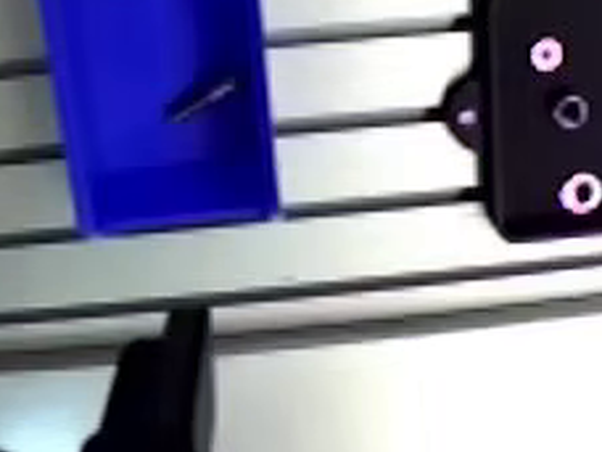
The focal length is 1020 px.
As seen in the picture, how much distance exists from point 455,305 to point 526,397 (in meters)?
0.08

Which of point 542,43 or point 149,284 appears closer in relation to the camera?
point 542,43

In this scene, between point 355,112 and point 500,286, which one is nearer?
point 355,112

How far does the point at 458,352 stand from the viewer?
1.974ft

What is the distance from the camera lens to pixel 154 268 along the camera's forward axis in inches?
23.01

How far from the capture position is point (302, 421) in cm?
61.4

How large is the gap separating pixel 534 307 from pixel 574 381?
57 millimetres

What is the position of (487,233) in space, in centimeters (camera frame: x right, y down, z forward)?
(10.9, 0.5, 58.8)

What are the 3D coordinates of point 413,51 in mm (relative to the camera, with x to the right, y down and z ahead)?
(61, -95, 545)

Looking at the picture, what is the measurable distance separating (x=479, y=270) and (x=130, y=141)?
0.22 metres

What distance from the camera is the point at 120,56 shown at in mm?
534

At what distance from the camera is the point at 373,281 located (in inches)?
23.56

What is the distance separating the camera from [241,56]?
0.54 metres

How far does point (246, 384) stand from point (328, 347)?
2.23 inches

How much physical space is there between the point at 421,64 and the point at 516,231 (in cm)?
11.0

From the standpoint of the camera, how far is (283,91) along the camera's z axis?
55.0 cm

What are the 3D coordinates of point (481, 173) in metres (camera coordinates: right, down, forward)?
(0.103, -0.030, 0.573)

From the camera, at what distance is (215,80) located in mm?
542

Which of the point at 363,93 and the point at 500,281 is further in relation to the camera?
the point at 500,281

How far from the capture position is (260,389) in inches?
23.83

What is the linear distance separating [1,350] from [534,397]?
33.2 centimetres
